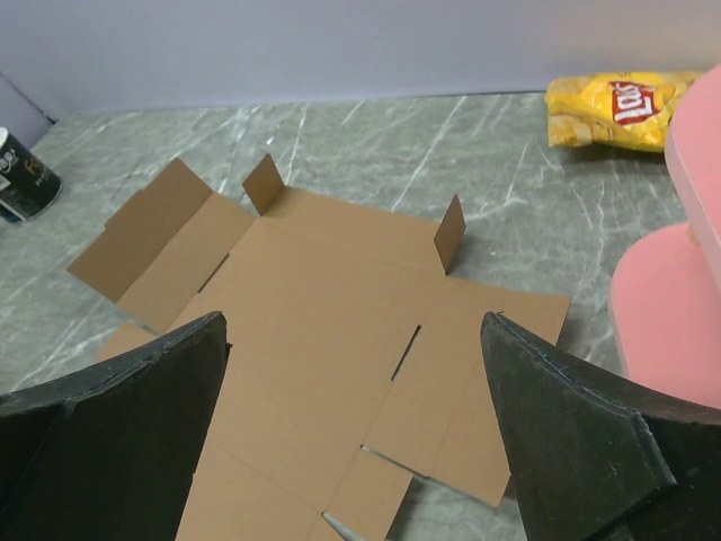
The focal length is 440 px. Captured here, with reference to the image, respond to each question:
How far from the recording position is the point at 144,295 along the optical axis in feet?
1.63

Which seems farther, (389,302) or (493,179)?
(493,179)

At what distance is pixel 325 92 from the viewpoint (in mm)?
692

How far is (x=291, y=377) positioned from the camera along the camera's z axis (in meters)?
0.43

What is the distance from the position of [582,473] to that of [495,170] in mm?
484

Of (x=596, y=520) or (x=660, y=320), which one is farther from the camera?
(x=660, y=320)

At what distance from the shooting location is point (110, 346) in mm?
496

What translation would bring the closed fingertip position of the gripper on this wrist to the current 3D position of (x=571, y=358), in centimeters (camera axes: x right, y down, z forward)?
(5.2, 0.2, -4.9)

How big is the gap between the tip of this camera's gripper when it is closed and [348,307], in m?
0.31

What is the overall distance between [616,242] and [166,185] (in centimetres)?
49.5

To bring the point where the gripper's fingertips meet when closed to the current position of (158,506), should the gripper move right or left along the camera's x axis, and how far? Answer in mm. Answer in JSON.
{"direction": "left", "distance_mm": 43}

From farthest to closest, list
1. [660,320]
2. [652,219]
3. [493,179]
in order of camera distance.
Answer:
[493,179] → [652,219] → [660,320]

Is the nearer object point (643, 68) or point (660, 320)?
point (660, 320)

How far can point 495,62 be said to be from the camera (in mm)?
586

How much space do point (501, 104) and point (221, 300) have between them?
0.44 meters

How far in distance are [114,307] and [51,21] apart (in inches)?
19.97

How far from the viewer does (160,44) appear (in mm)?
687

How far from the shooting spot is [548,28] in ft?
1.75

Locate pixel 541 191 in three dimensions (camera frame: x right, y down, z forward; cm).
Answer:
(19.2, -8.6, 49.1)

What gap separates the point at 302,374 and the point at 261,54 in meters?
0.49

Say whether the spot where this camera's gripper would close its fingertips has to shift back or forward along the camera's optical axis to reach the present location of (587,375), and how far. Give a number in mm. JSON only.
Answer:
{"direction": "back", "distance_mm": 59}

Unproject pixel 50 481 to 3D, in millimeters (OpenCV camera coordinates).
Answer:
(-49, 33, 68)

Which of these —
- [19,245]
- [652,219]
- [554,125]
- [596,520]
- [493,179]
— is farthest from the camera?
[19,245]

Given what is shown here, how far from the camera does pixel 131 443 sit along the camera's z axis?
90mm

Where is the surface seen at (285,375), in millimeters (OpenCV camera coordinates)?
(-81, 104, 429)

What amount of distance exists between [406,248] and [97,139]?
0.63 m

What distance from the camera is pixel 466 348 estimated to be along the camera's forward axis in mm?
404
